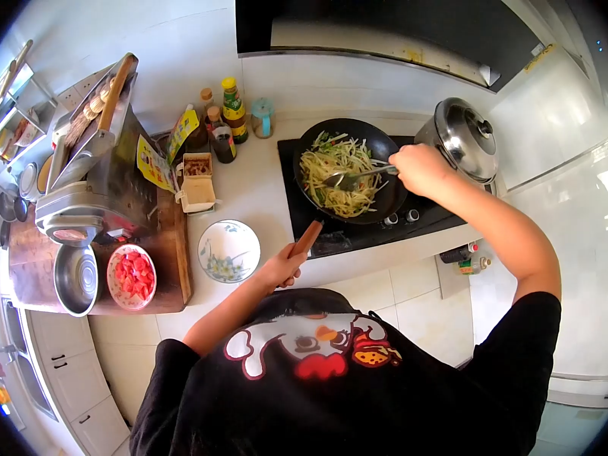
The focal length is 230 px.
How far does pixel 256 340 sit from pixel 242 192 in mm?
534

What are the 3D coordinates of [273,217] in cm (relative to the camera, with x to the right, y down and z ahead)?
(-8.6, -3.0, 66.7)

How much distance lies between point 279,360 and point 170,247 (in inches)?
21.26

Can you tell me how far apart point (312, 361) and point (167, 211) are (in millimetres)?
616

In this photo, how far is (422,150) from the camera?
29.6cm

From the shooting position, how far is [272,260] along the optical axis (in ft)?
1.474

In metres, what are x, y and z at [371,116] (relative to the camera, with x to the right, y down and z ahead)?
(0.257, -0.426, 0.792)

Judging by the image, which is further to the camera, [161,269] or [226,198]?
[226,198]

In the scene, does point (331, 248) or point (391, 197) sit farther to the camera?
point (331, 248)

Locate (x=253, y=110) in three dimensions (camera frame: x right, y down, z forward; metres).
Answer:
(-0.156, -0.357, 0.640)

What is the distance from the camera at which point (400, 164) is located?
0.325 metres

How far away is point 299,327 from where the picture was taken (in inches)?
9.94

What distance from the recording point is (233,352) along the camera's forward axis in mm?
215

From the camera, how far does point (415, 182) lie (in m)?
0.304

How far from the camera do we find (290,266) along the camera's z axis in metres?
0.458

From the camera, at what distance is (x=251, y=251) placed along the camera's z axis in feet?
2.156

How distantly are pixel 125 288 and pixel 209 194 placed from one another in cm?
39.0

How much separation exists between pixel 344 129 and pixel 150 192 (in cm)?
60.3

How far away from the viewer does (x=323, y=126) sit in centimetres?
65.1

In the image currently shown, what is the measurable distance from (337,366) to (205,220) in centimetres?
59.3
